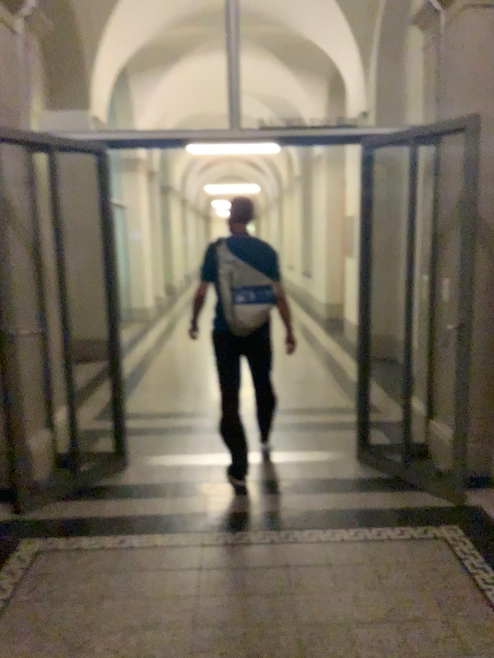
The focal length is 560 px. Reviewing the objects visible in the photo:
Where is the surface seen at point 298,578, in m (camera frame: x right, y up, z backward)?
(0.23, -1.15, -2.49)

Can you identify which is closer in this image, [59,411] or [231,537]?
[231,537]

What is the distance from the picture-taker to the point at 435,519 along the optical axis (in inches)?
117

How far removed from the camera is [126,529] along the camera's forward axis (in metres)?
2.95

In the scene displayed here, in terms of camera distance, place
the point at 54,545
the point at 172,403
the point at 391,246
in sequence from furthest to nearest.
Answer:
the point at 172,403
the point at 391,246
the point at 54,545

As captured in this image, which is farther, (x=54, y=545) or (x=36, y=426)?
(x=36, y=426)

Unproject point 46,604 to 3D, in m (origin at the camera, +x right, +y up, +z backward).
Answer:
(-0.85, -1.20, -2.37)

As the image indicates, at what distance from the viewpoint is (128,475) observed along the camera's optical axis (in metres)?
3.61

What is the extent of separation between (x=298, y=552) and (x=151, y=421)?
2.17m

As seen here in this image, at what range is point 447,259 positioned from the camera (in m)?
3.45

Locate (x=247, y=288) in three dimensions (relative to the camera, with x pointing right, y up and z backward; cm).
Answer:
(1, 21, -344)

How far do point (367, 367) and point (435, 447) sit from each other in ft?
2.20

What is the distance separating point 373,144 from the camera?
3457 millimetres

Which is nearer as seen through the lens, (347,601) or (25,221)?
(347,601)

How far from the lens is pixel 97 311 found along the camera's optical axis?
4.28 metres

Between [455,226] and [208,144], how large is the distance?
5.34ft

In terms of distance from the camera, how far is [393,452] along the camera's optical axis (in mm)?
3676

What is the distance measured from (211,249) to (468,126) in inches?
65.1

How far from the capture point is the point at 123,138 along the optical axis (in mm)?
3605

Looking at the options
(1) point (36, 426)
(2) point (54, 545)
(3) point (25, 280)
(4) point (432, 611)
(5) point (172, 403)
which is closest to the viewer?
(4) point (432, 611)

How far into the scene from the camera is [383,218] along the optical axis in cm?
363

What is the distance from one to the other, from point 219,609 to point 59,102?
3523 millimetres

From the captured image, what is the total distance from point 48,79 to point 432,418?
11.3ft
